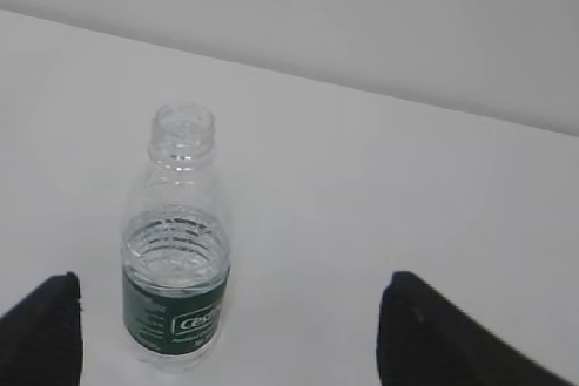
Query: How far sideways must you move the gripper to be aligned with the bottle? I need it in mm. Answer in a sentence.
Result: It's 24 mm to the left.
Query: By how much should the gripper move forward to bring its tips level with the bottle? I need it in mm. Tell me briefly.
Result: About 153 mm, forward only.
